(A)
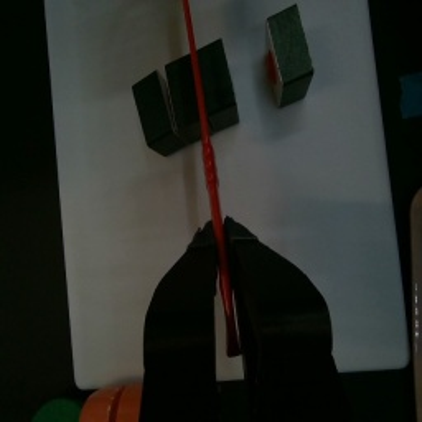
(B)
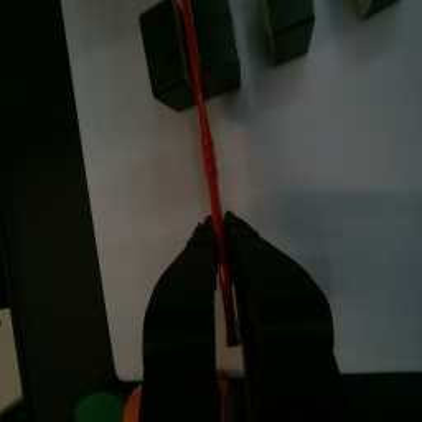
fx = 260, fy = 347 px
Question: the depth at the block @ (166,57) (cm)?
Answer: roughly 13.5 cm

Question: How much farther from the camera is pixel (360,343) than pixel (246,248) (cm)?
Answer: roughly 5.7 cm

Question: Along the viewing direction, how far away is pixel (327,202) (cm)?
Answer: roughly 16.1 cm

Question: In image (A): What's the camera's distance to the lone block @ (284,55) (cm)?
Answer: roughly 17.0 cm

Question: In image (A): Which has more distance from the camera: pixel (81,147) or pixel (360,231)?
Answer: pixel (81,147)

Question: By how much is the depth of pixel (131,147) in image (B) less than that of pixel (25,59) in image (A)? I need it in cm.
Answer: 5.5 cm

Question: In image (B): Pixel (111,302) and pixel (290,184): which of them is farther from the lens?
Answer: pixel (111,302)

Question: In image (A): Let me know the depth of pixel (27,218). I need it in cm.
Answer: roughly 24.5 cm

